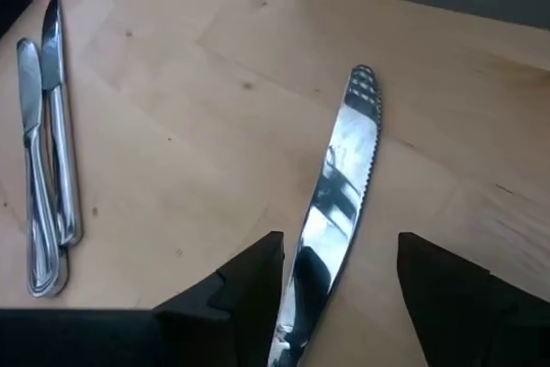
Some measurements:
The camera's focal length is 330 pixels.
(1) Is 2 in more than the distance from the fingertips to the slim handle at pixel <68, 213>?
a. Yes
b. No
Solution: b
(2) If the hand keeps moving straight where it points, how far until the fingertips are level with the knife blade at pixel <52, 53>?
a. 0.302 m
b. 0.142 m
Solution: b
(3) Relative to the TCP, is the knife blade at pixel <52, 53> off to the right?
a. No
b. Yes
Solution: a
